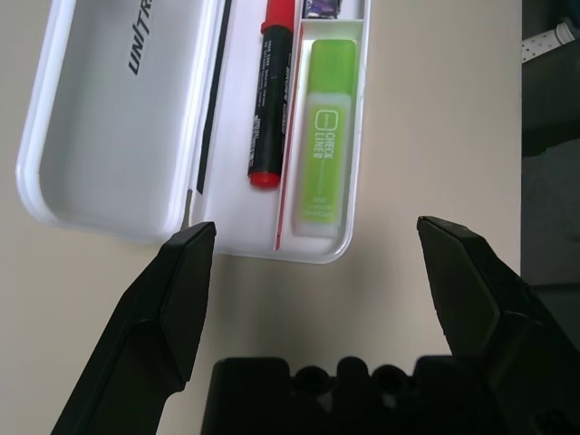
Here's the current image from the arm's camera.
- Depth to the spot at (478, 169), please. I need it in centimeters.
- 19.0 cm.
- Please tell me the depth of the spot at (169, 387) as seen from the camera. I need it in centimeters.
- 8.8 cm.
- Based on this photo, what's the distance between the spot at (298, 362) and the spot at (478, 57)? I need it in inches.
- 7.7 in.
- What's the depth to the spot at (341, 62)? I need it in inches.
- 7.8 in.
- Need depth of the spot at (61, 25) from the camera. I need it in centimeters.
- 11.3 cm.
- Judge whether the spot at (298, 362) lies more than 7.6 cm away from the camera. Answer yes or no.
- Yes.
